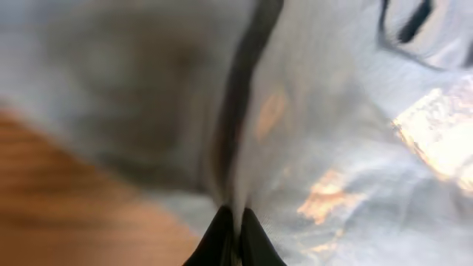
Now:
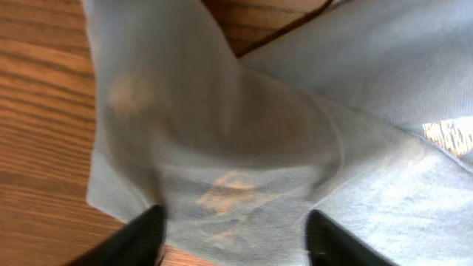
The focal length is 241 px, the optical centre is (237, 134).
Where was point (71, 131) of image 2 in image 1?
out of view
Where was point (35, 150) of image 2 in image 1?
out of view
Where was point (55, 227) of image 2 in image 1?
out of view
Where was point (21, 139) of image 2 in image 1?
out of view
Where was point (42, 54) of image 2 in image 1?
out of view
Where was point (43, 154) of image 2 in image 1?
out of view
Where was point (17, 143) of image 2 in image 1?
out of view
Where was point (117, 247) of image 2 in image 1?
on the gripper
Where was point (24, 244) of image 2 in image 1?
out of view
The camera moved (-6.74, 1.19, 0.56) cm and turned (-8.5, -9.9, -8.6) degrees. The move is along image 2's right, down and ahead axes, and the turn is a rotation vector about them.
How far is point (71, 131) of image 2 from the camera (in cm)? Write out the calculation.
Match in image 1: out of view, so can't triangulate
Depth ≈ 11.9 cm
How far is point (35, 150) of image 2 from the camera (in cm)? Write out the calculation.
Match in image 1: out of view, so can't triangulate
Depth ≈ 12.5 cm
